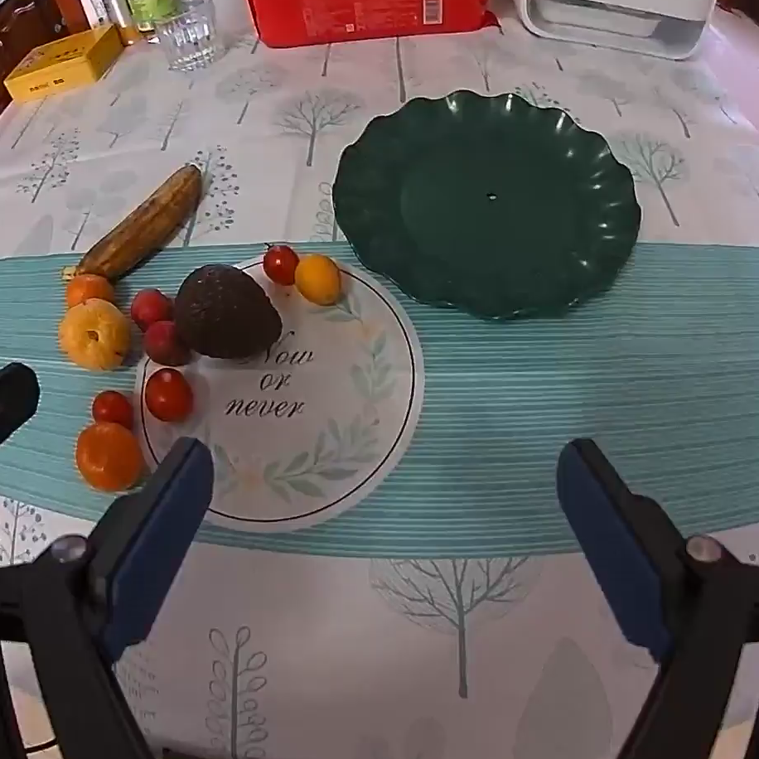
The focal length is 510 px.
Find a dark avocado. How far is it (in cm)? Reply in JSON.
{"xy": [228, 316], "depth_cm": 30.8}
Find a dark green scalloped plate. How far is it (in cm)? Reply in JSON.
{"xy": [490, 209], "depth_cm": 38.8}
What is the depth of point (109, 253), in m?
0.37
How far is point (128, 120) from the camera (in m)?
0.52
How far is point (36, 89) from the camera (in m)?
0.58
